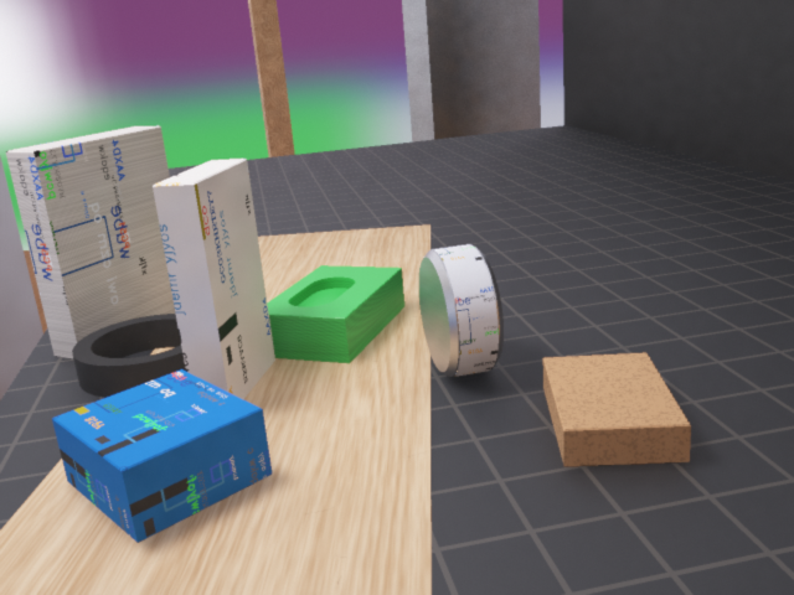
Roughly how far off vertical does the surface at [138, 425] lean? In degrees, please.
90 degrees.
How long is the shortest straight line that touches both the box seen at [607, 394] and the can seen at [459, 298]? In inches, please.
1.0 inches.
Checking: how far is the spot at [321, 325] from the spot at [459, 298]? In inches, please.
4.8 inches.
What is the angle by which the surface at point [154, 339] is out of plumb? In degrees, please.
0 degrees.
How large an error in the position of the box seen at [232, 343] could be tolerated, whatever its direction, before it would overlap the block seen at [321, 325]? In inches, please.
0.2 inches.
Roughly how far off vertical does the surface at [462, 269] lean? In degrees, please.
58 degrees.
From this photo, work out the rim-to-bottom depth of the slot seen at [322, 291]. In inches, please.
0.4 inches.
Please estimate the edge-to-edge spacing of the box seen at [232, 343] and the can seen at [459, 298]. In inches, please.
4.3 inches.
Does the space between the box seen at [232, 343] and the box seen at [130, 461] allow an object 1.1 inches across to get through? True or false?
False.
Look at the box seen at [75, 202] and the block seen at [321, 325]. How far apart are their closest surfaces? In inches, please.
4.8 inches.
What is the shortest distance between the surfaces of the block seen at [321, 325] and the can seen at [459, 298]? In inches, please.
1.8 inches.
